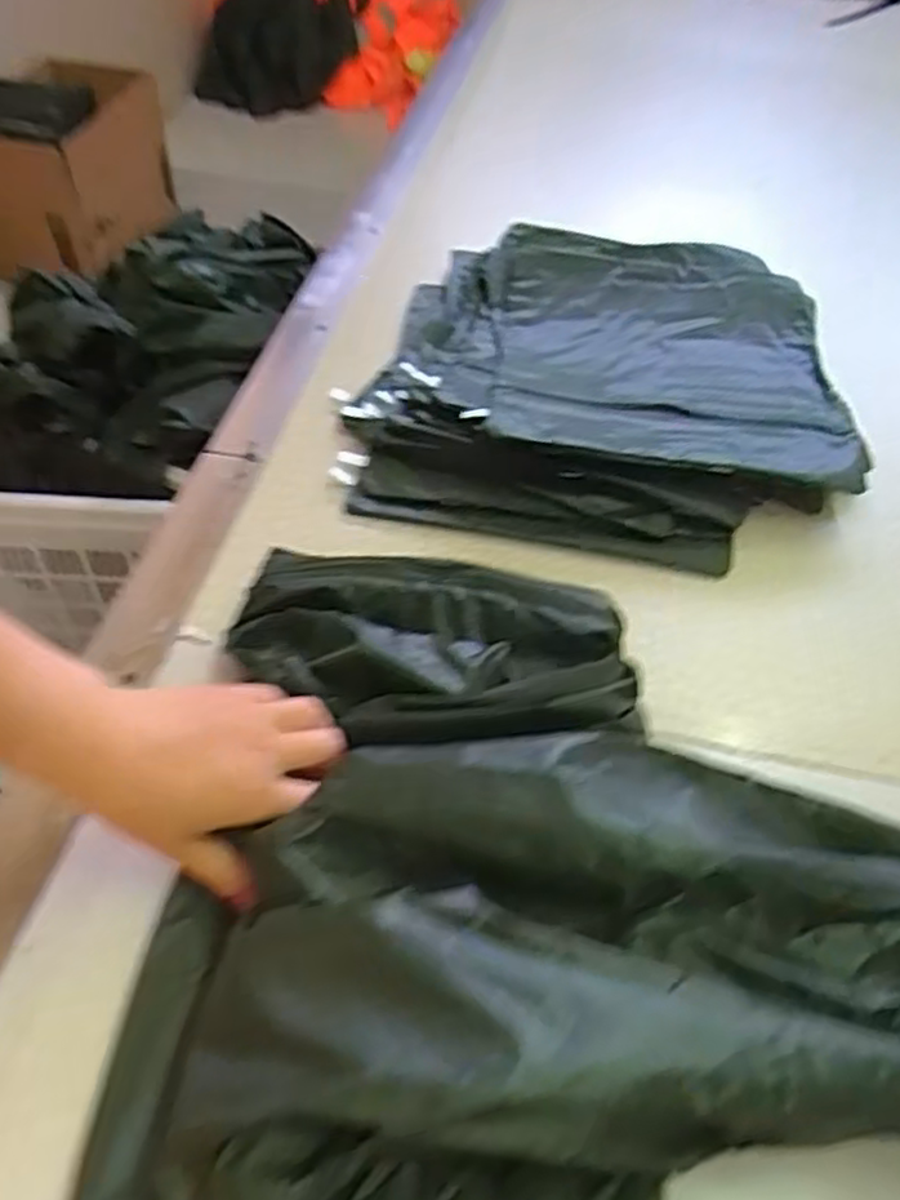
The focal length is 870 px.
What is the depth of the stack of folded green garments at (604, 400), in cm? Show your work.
Endpoints: (337, 393), (864, 487)
Actual size: about 43.8 cm
Size in the image = sqrt((864 - 337)^2 + (487 - 393)^2) = 535 px
Depth = focal length * actual size / size in the image = 870 * 43.8 / 535 = 71.2 cm
